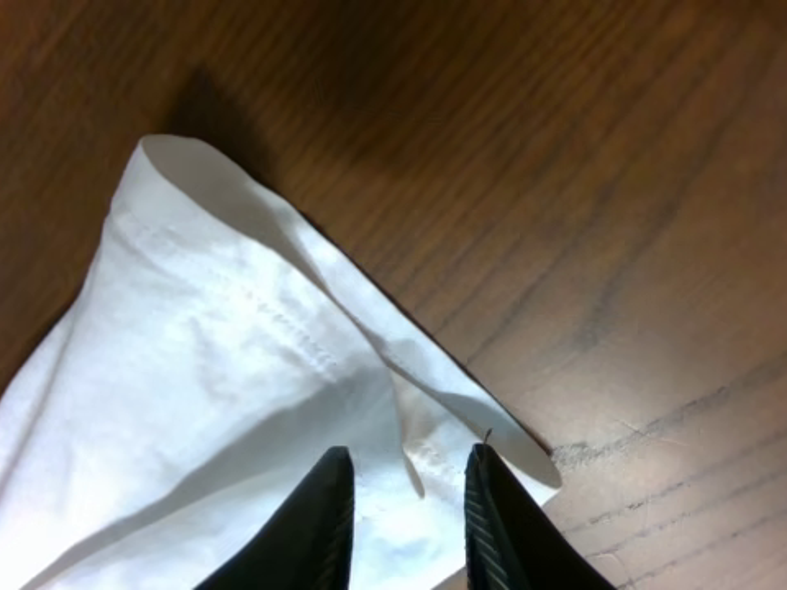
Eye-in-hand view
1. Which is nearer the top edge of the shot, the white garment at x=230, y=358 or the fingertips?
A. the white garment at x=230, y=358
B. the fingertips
A.
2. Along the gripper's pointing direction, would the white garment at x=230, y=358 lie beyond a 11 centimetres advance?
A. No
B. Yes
A.
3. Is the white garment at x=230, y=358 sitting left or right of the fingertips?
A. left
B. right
A.
